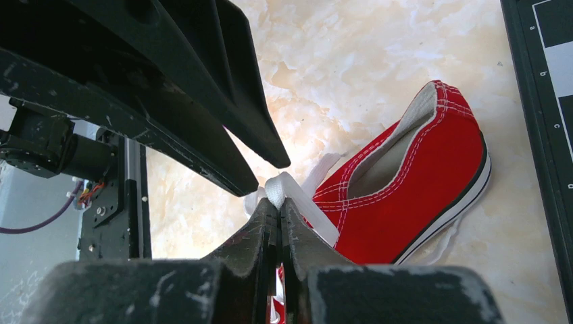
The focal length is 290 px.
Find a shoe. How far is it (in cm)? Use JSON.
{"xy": [407, 185], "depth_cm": 16.4}
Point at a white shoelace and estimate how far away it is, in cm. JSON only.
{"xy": [281, 188], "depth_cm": 13.5}
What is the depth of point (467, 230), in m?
0.191
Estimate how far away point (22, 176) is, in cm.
70.6
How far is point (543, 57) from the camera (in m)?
0.180
